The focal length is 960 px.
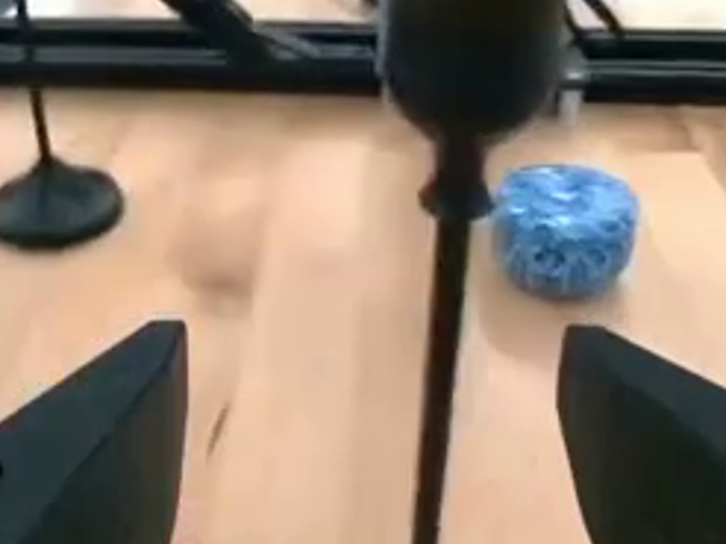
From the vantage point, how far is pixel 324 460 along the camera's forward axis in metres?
0.354

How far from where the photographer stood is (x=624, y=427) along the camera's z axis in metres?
0.092

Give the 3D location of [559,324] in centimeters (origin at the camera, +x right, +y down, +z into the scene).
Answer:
(8.3, 2.2, 41.8)

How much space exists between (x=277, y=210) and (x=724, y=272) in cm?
21.4

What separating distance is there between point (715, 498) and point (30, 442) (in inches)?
2.11

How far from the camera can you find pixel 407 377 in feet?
1.279

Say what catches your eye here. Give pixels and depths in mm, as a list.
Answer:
- blue tin (565,227): 413 mm

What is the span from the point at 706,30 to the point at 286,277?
1.175ft

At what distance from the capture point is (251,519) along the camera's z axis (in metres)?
0.331

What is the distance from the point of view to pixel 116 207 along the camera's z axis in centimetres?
47.4

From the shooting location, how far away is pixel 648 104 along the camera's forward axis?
1.924 feet

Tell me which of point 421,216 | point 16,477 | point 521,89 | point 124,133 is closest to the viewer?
point 16,477

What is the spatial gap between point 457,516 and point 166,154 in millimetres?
283

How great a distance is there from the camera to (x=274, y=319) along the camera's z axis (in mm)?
416

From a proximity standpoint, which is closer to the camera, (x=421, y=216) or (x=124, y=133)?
(x=421, y=216)

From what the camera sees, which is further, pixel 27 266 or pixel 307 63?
pixel 307 63

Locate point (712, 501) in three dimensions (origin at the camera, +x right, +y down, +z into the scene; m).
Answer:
(0.027, 0.018, 0.078)

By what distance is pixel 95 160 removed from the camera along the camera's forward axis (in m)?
0.522
